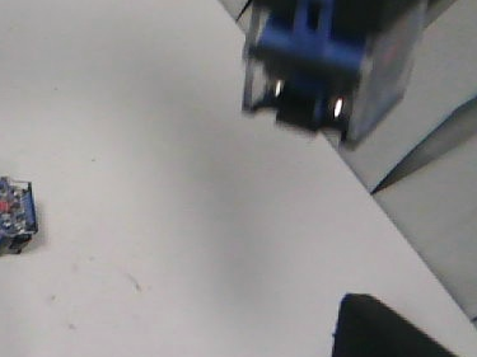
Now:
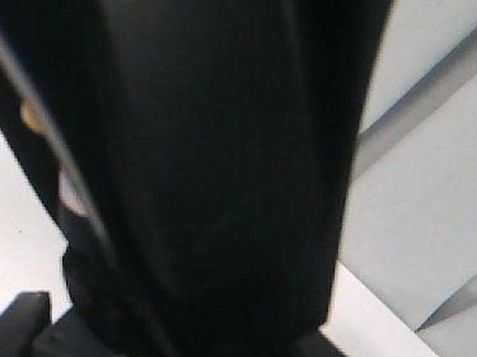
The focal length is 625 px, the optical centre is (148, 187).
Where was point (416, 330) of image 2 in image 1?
[473, 320]
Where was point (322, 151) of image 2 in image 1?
moved
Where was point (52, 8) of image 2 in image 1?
out of view
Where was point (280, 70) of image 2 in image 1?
moved
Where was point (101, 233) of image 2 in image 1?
moved
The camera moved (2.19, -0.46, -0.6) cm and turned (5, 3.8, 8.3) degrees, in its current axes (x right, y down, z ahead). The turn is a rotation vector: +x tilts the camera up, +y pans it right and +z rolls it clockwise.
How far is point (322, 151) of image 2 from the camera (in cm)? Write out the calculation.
In image 1: it moved, so can't triangulate
Estimated depth ≈ 6.5 cm
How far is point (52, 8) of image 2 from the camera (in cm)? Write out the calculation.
In image 1: out of view, so can't triangulate
Estimated depth ≈ 5.1 cm
